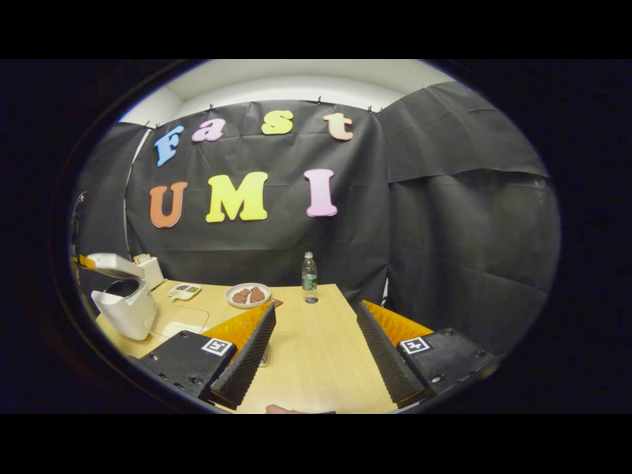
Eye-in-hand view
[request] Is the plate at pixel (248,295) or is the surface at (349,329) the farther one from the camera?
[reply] plate at pixel (248,295)
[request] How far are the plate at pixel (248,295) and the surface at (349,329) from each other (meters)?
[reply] 0.45
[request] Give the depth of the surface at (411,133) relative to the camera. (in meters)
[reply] 0.64
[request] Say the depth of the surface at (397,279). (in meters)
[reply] 0.86
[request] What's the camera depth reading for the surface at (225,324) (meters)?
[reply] 0.09
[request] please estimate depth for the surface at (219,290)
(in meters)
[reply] 0.67
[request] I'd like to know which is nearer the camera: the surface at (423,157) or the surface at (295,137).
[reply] surface at (423,157)
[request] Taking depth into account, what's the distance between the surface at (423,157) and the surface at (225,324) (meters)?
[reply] 0.97
